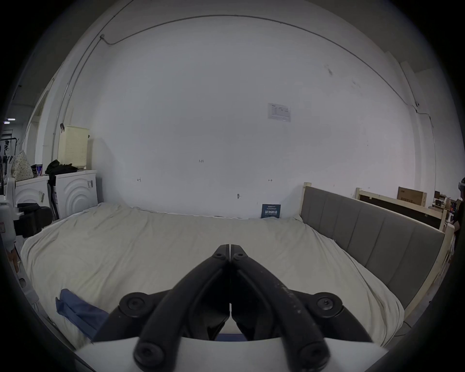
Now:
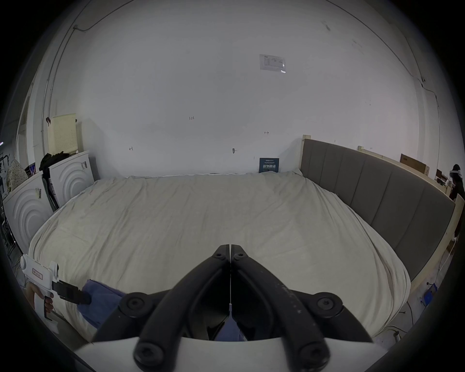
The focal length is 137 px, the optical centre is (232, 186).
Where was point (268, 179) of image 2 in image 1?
[270, 224]
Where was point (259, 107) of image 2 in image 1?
[264, 156]
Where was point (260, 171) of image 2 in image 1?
[262, 217]
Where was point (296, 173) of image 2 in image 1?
[296, 219]
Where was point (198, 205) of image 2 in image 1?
[204, 248]
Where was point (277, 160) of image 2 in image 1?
[278, 206]
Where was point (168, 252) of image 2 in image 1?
hidden
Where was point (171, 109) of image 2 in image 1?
[182, 149]
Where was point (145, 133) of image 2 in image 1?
[155, 168]
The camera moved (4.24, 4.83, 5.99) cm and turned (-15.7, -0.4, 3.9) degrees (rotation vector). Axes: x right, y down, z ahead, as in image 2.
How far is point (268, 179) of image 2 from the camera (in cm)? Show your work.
Match in image 1: (270, 224)
Lens distortion: small
With the camera's turn undone = (270, 224) rotated by (15.7, 0.4, -3.9) degrees = (271, 183)
Shift in y = 183 - 179 = 4 px, too small to triangulate
Depth by eye ≈ 98.0 cm
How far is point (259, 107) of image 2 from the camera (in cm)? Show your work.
Match in image 1: (264, 156)
Lens distortion: too large to triangulate
Depth by eye ≈ 98.2 cm
